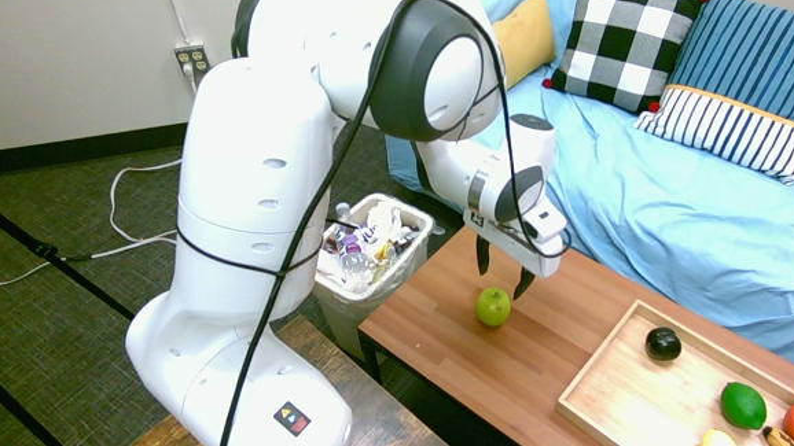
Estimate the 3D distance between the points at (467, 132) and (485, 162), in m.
0.184
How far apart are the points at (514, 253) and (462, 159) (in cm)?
23.0
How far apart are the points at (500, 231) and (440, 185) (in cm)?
18.5
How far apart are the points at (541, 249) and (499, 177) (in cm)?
17.6
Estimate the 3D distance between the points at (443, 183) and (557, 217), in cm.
20.8
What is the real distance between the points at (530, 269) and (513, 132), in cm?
25.8
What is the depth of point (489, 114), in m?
0.584
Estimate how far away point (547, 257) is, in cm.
88.4
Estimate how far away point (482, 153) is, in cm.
79.5
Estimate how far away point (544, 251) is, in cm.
87.9
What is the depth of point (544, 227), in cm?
86.7
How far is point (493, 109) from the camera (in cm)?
58.3
